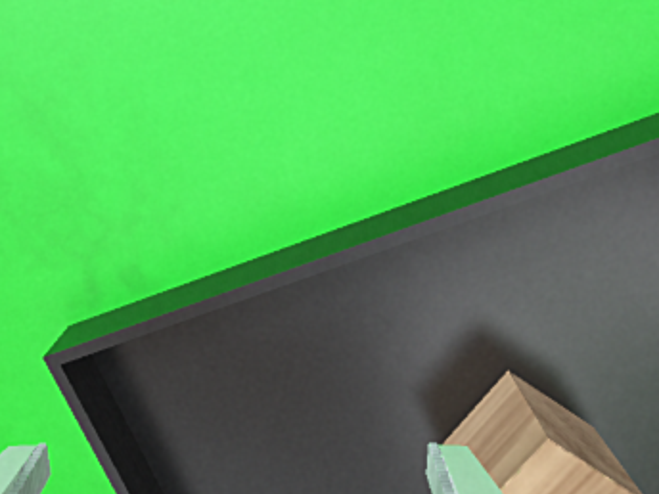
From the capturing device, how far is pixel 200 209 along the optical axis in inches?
8.43

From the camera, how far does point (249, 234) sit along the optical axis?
21.8 centimetres

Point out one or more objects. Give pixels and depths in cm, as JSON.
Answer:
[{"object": "tray", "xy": [596, 307], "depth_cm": 22.8}, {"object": "block", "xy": [550, 471], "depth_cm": 20.1}]

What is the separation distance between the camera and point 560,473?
0.659 feet

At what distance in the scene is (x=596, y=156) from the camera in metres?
0.192

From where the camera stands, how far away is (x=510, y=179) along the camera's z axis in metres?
0.201

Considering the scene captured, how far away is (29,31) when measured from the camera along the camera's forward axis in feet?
0.631

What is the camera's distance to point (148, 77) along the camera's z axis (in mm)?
199

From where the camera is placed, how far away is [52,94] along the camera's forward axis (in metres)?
0.199
